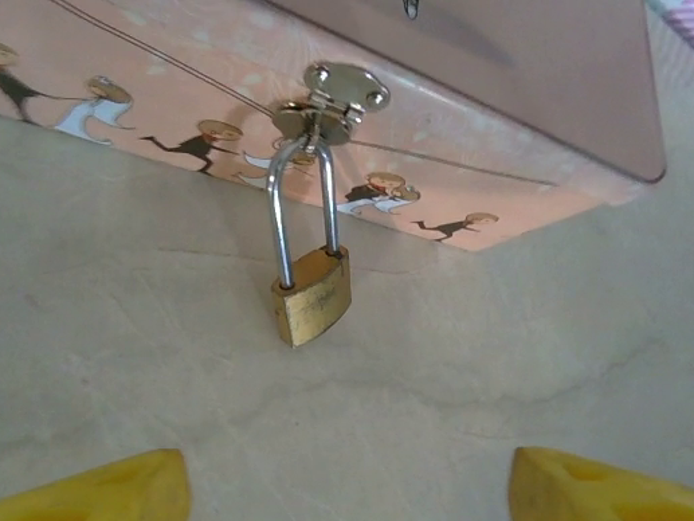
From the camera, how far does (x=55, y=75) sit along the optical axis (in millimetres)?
136

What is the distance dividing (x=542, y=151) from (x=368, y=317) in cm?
9.0

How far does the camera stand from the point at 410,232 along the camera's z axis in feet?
0.741

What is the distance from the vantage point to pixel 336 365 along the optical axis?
194 mm

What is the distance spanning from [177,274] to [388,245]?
0.088 metres

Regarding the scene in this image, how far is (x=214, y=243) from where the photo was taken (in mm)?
183

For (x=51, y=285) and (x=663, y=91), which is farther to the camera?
(x=663, y=91)

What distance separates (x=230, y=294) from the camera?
18.1cm

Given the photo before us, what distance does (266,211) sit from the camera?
7.71 inches

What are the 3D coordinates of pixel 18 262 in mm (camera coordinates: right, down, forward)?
(-95, 1, 151)

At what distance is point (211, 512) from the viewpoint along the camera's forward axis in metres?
0.160

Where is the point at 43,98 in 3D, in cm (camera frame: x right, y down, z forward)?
(-8.5, -4.5, 14.6)

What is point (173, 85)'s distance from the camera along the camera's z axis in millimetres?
135

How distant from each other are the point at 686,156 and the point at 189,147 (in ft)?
1.202

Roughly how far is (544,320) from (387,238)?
0.097 meters

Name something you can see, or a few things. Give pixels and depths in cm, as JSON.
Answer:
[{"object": "hasp", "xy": [330, 94], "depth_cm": 13.2}, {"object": "pink box", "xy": [512, 49], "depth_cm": 15.3}, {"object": "small brass padlock", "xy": [312, 298], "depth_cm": 17.1}]

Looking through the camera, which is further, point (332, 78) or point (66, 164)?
point (66, 164)

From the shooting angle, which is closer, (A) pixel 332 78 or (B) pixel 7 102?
(A) pixel 332 78
